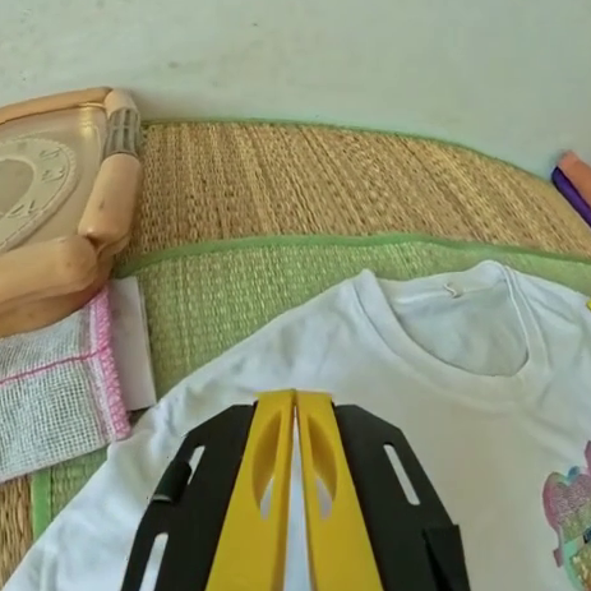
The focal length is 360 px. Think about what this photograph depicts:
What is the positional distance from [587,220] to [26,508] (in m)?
1.093

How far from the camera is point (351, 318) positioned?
0.301 metres

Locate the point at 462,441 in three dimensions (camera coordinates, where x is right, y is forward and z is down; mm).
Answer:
(134, 249, 107)

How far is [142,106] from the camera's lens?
1.610 feet

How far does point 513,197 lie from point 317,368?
1.932 feet

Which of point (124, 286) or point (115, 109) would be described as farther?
point (115, 109)

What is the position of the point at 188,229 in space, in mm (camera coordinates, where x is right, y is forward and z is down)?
(-105, 355, -69)

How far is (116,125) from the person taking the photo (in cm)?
33.5

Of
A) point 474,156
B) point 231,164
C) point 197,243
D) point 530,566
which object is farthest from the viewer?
point 474,156

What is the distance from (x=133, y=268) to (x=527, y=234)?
573mm

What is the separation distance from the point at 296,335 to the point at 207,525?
0.215 meters

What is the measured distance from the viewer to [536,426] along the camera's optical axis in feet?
0.899

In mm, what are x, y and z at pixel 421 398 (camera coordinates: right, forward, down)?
(101, 266, 78)

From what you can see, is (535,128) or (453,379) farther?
(535,128)

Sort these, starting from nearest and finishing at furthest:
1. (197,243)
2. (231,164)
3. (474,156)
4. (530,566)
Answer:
(530,566) < (197,243) < (231,164) < (474,156)

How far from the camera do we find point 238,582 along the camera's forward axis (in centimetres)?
5.2

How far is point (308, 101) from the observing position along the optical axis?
22.55 inches

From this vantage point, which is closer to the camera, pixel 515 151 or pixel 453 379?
pixel 453 379

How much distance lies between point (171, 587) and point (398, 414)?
0.230 metres

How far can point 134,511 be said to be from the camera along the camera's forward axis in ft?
0.534

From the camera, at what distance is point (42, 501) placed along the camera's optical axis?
0.165 metres

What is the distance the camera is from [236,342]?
275 mm

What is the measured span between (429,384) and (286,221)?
0.727ft
